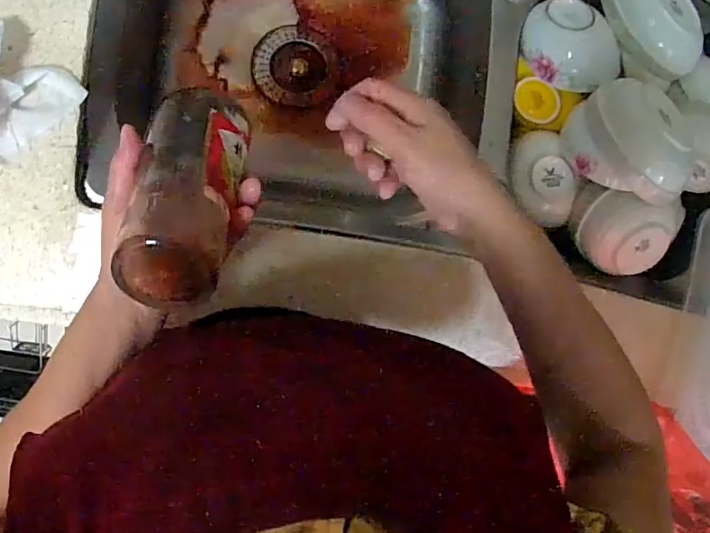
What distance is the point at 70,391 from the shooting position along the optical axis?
317 millimetres

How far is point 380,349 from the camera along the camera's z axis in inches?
12.84

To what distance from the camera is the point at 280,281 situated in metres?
0.492

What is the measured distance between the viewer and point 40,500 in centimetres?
17.0

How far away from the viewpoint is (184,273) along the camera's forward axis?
0.977ft
